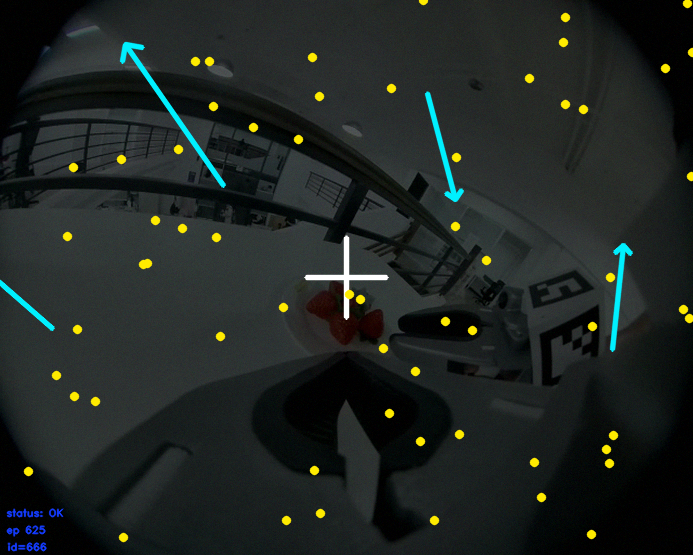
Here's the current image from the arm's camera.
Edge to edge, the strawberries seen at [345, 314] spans 2.9 cm.
